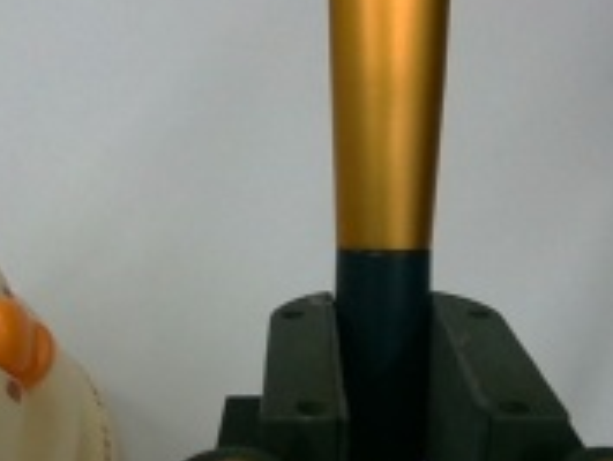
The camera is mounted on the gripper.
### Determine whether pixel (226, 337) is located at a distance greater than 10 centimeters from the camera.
yes

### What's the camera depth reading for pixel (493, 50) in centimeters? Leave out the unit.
31.2

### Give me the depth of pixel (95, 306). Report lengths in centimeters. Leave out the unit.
25.8

